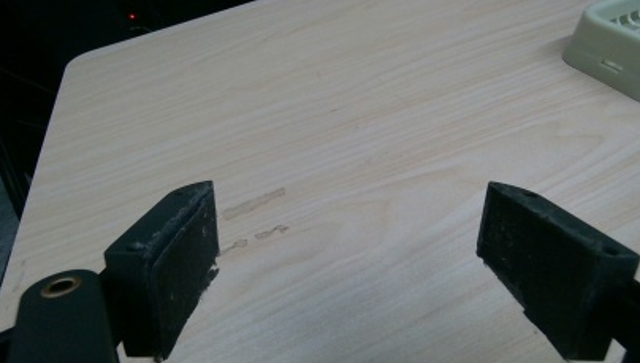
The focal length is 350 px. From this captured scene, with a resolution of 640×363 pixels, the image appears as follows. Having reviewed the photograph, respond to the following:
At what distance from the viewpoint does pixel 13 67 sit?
96.0 cm

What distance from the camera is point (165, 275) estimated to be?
0.229 ft

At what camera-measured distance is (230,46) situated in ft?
1.110

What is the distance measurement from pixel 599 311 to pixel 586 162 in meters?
0.162

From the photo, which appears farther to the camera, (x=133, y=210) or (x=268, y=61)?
(x=268, y=61)

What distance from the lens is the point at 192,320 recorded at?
0.167m

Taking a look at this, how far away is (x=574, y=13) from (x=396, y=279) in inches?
11.39

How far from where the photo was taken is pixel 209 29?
371mm

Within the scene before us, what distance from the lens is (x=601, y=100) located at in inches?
8.70

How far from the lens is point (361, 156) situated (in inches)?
8.68

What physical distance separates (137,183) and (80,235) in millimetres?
46

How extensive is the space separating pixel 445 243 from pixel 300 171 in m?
0.096

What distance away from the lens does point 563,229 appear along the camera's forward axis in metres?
0.072

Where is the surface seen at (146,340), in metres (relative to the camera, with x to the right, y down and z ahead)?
(-0.035, 0.032, 0.069)

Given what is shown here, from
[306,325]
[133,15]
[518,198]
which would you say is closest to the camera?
[518,198]

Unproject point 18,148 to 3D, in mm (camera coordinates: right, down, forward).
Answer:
(-898, -99, 1013)

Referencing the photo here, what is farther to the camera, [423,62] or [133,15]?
[133,15]

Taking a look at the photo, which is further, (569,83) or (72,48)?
(72,48)

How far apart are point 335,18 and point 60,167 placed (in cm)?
27.6

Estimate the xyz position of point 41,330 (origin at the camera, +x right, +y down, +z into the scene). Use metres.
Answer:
(-0.042, 0.023, 0.052)

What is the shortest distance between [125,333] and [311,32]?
319mm

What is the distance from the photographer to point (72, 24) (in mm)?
1033

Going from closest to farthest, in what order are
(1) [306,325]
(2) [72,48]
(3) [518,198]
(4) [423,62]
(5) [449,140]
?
(3) [518,198] < (1) [306,325] < (5) [449,140] < (4) [423,62] < (2) [72,48]
